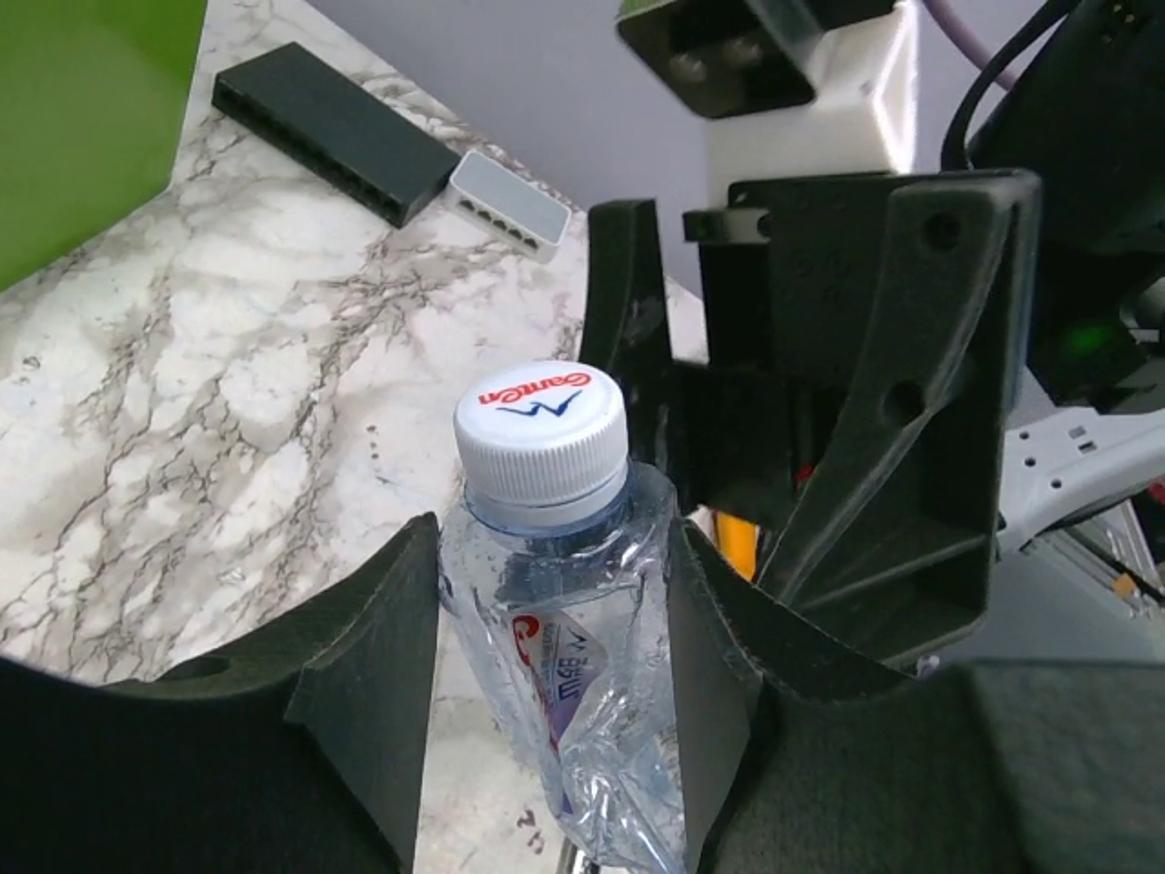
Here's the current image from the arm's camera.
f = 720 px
1. If you index the photo as a matrix with rows counted from the top, does the bottle at 556,532 sit in a later row than the marble?
yes
2. To keep a tool well away from the white cap at 539,426, on which side of the marble should it wait, right or left in the image?
left
3. Suppose a caption reads 'the marble appears on the right side of the white cap at 539,426'. Is the caption correct?
no
4. Suppose a depth-based mist overlay is applied to the picture. Which of the marble or the white cap at 539,426 would be hidden more by the mist?
the marble
